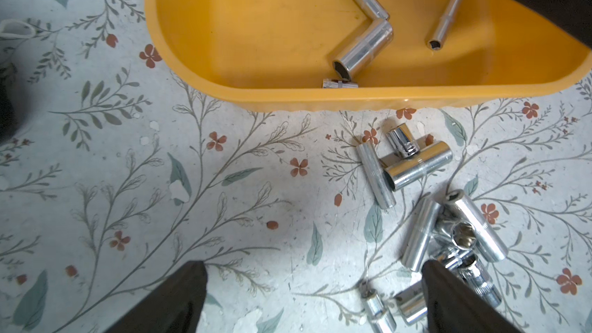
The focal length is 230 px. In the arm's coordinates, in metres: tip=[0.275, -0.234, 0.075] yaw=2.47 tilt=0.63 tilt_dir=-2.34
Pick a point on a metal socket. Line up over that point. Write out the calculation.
Metal socket: at (373, 169)
Going straight down, the gripper lands at: (313, 234)
Offset right in the image ~ 0.042 m
Offset up in the image ~ 0.042 m
Image right, in the arm's axes = (cos(yaw), sin(yaw)) = (cos(2.47), sin(2.47)) = (-0.783, 0.622)
Image up, in the arm's axes = (-sin(yaw), cos(yaw)) = (-0.622, -0.783)
Move = offset right * image right + offset up * image up = 0.042 * (-0.783, 0.622) + 0.042 * (-0.622, -0.783) = (-0.059, -0.007) m
Goal = tip + move = (0.275, -0.234) + (-0.059, -0.007) = (0.216, -0.241) m
Distance to move = sqrt((-0.059)**2 + (-0.007)**2) = 0.059 m
Lined up to begin with (within 0.02 m)? 0.059 >= 0.02, so no
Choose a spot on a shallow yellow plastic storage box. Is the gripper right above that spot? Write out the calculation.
Shallow yellow plastic storage box: at (254, 16)
Going straight down, the gripper lands at: (313, 234)
Offset right in the image ~ -0.045 m
Offset up in the image ~ 0.152 m
Image right, in the arm's axes = (cos(yaw), sin(yaw)) = (cos(2.47), sin(2.47)) = (-0.783, 0.622)
Image up, in the arm's axes = (-sin(yaw), cos(yaw)) = (-0.622, -0.783)
Move = offset right * image right + offset up * image up = -0.045 * (-0.783, 0.622) + 0.152 * (-0.622, -0.783) = (-0.059, -0.147) m
Goal = tip + move = (0.275, -0.234) + (-0.059, -0.147) = (0.216, -0.381) m
Distance to move = sqrt((-0.059)**2 + (-0.147)**2) = 0.158 m
Lined up (within 0.02 m)? 0.158 >= 0.02, so no
